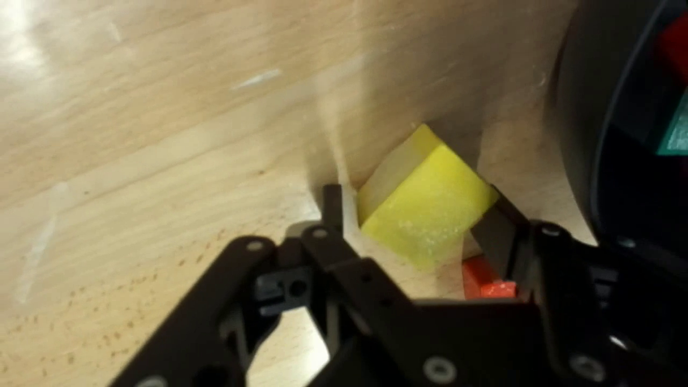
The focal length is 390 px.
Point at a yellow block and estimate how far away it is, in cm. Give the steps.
Pixel: (432, 201)
Endpoints: (385, 247), (459, 155)
Apparent size = √((459 - 385)² + (247 - 155)²) = 118 px
True size ≈ 4.0 cm
Depth = focal length × true size / apparent size = 390 × 4.0 / 118 = 13.2 cm
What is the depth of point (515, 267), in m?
0.133
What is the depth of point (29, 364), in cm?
17.8
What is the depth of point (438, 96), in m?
0.149
